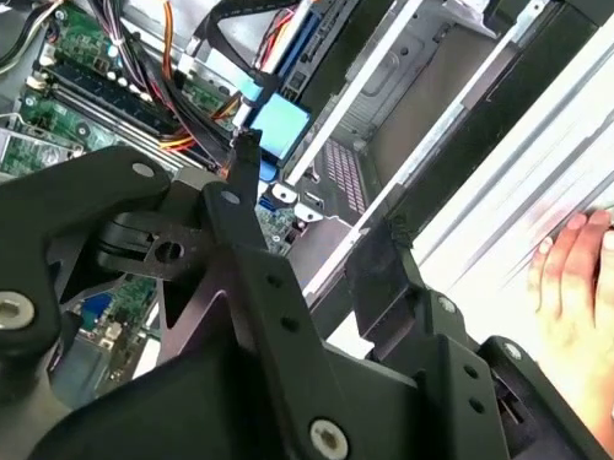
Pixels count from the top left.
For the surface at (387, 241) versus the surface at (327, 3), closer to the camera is the surface at (387, 241).
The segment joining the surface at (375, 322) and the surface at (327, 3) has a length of 14.5 cm.
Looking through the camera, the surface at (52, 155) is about 38.5 cm away.
